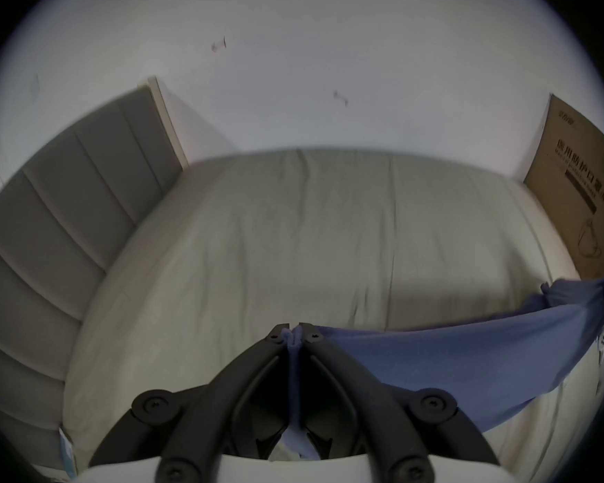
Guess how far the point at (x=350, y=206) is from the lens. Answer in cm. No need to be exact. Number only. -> 37
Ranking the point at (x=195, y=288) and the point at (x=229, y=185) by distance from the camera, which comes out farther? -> point at (x=229, y=185)
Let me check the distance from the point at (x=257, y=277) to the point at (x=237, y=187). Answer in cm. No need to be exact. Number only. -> 26
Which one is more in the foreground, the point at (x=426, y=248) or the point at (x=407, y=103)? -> point at (x=426, y=248)
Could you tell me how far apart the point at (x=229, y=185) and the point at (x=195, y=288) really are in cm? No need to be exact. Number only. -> 28
